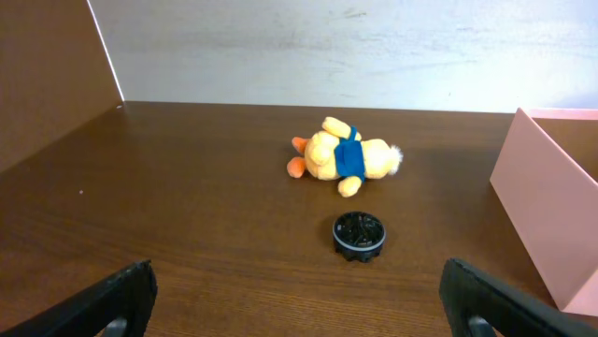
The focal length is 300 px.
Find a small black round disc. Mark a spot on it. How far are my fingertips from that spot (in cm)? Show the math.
Where the fingertips would meet: pixel (297, 276), depth ≈ 9.5 cm
Small black round disc: pixel (358, 228), depth ≈ 30.7 cm
Forward = object depth − fingertip depth = 30.7 − 9.5 = 21.2 cm
Right of the fingertips ≈ 5.9 cm
Down from the fingertips ≈ 2.6 cm
Straight-line distance = √(forward² + right² + down²) = √(21.2² + 5.9² + 2.6²) = 22.2 cm
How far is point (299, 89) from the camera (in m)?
0.602
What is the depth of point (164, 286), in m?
0.282
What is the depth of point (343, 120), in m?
0.560
